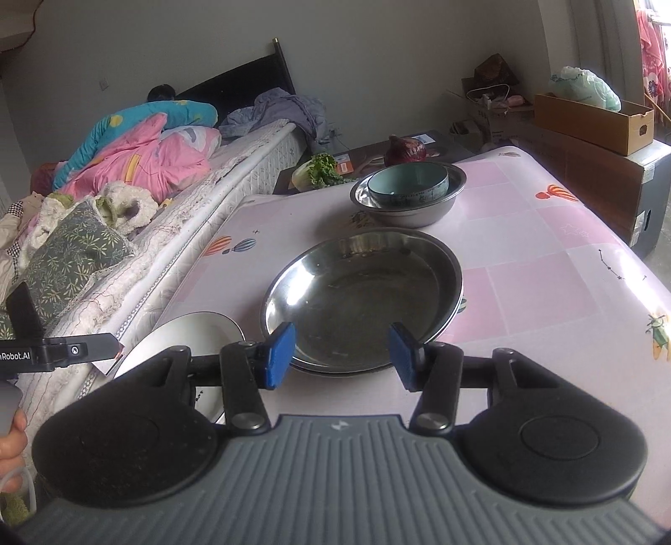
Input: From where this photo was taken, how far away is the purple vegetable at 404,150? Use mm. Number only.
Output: 664
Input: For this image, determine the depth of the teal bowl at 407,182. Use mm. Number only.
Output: 458
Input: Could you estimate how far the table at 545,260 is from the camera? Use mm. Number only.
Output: 295
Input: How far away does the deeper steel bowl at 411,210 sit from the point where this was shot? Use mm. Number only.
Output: 372
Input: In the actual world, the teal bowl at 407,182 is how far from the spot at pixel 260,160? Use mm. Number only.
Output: 769
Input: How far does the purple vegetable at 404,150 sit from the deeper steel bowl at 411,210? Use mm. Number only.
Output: 348
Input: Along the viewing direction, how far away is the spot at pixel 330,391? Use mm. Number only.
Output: 251
